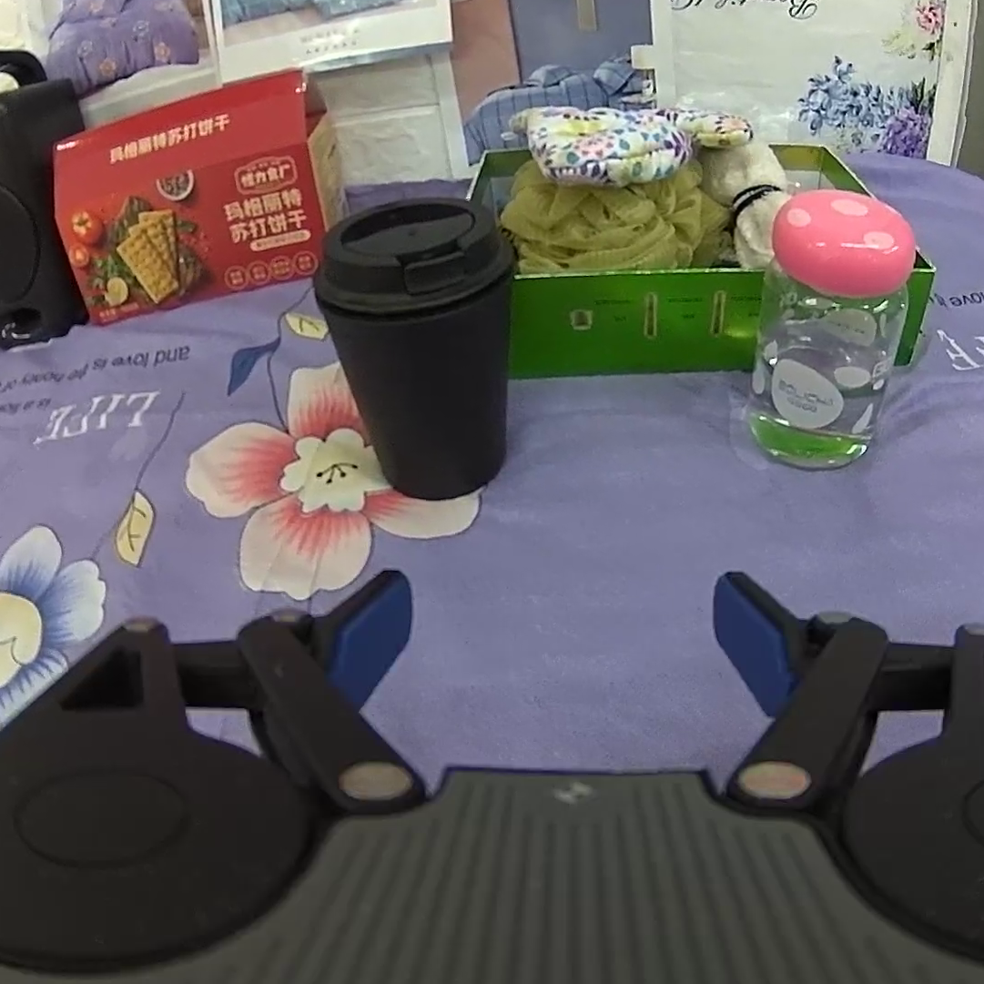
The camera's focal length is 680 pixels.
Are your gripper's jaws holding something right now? No, the jaws are open with nothing between them.
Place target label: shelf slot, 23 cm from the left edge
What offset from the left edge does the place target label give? 23 cm
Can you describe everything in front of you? My open gripper is over a purple cloth printed with flowers and words. On it are a black lidded cup, a clear bottle with a pink spotted cap, a red cracker box and a green box holding a mesh puff and soft items. Behind them are pictures of bedding and flowers, and a black object sits at the left edge.
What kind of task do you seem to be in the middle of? Probably picking up a tabletop item
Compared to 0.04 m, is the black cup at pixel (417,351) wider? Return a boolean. true
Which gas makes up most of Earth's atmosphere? Nitrogen
